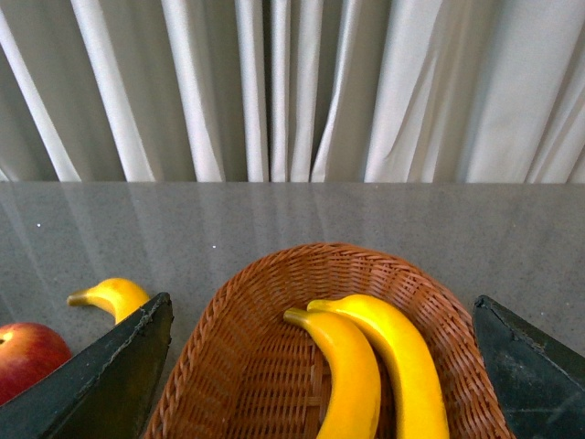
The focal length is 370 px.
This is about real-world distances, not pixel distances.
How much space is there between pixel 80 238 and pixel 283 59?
398mm

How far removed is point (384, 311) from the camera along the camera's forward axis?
33.4cm

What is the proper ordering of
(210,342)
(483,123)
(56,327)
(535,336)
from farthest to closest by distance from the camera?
(483,123) > (56,327) > (210,342) > (535,336)

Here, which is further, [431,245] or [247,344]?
[431,245]

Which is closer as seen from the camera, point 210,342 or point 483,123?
point 210,342

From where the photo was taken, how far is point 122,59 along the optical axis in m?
0.56

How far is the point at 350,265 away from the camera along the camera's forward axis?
39.2cm

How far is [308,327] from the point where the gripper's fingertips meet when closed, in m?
0.26

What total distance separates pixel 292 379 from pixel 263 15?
19.50 inches

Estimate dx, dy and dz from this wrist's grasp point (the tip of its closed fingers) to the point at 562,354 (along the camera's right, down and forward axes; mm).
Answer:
(48, 5, -25)

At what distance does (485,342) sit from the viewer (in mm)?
94

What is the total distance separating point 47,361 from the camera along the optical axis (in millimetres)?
284

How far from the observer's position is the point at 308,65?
0.54 m

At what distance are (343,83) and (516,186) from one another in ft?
1.25

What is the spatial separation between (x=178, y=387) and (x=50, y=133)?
572mm

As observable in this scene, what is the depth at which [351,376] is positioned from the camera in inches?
11.05

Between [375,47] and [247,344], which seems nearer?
[247,344]

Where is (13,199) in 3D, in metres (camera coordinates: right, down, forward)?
(-0.485, -0.042, 0.627)

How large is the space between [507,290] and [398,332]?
0.672ft

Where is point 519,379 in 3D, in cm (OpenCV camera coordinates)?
(5.1, 3.5, 8.2)

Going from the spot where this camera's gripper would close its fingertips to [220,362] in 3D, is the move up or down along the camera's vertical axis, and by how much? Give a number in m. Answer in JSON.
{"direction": "down", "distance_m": 0.097}

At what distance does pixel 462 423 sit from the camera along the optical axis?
0.881 feet

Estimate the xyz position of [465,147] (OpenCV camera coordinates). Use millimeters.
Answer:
(310, -136, 647)

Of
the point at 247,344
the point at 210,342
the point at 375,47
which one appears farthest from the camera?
the point at 375,47

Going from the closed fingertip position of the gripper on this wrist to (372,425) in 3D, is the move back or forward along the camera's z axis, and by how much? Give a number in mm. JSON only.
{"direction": "forward", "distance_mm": 155}

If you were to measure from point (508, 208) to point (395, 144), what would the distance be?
0.21 m

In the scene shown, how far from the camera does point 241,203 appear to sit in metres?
0.62
